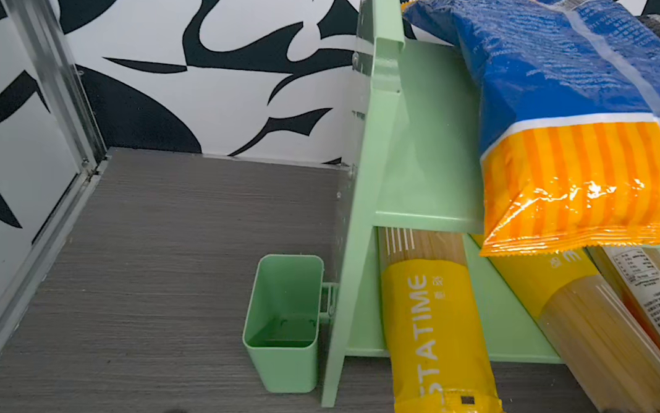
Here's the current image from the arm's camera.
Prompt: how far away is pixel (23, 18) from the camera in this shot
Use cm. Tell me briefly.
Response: Close to 53.3 centimetres.

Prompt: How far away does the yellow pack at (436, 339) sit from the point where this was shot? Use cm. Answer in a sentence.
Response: The yellow pack at (436, 339) sits about 29.8 centimetres away.

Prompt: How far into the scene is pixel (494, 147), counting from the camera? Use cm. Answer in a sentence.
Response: I'd estimate 20.9 centimetres.

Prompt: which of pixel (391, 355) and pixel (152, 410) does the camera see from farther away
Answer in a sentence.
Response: Pixel (152, 410) sits farther back.

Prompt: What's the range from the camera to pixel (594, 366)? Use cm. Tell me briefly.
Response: Maybe 28.7 centimetres.

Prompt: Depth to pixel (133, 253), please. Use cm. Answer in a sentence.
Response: Pixel (133, 253) sits about 53.6 centimetres away.

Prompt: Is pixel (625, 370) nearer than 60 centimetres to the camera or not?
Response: yes

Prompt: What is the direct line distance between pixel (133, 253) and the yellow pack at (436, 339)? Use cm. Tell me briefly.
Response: Somewhere around 39.1 centimetres.

